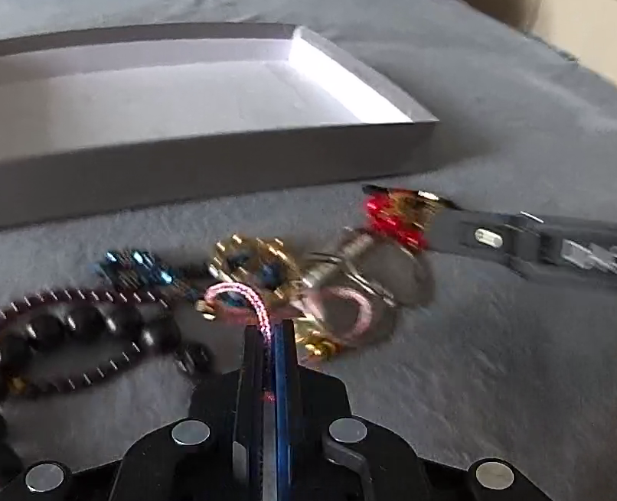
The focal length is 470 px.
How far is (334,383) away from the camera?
99 mm

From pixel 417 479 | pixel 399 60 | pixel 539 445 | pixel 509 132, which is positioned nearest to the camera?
pixel 417 479

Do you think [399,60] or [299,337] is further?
[399,60]

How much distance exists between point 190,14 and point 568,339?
0.501m

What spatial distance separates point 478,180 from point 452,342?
153 mm

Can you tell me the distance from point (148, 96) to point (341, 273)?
0.194 meters

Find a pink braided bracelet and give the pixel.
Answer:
(241, 301)

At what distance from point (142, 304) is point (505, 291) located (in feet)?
0.550

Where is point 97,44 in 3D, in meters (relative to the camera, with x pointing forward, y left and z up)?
(0.307, 0.158, 0.155)

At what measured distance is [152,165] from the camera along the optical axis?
0.196 metres

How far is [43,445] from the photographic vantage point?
4.72 inches

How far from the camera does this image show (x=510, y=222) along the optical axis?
0.542 ft

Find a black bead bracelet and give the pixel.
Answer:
(56,352)

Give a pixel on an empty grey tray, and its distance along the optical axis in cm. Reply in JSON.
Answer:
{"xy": [163, 184], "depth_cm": 20.6}

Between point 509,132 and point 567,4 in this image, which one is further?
point 567,4

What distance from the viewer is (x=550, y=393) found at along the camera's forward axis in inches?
6.79

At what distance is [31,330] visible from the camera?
0.456 feet

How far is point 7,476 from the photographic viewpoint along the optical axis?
0.102 metres

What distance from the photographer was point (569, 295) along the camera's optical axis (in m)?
0.225

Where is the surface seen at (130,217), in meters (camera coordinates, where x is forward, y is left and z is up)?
(0.206, 0.082, 0.015)
